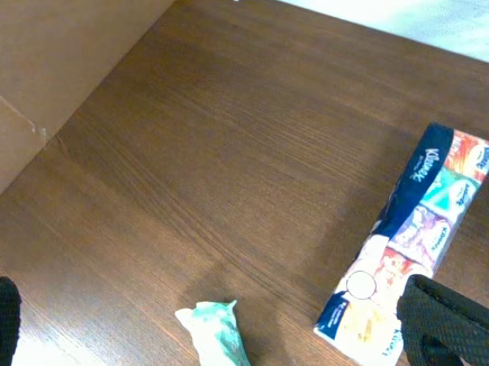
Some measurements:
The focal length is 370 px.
**Question:** What move in the plane normal to the approach direction makes the tool tip face the mint green packet at (208, 320) head-on?
(A) left 1.5 cm, down 23.5 cm (B) left 1.5 cm, up 23.5 cm
**Answer:** A

**Question:** How far does the camera sit from the mint green packet at (208, 320)?
(A) 23.4 cm (B) 14.5 cm (C) 37.7 cm
**Answer:** C

**Question:** which way to nudge the arm for the wrapper at (406, 245), left or right
(A) right (B) left
**Answer:** A

**Question:** From the tips of the fingers, how far forward along the approach axis is the wrapper at (406, 245)?
(A) 9.9 cm (B) 21.7 cm
**Answer:** B

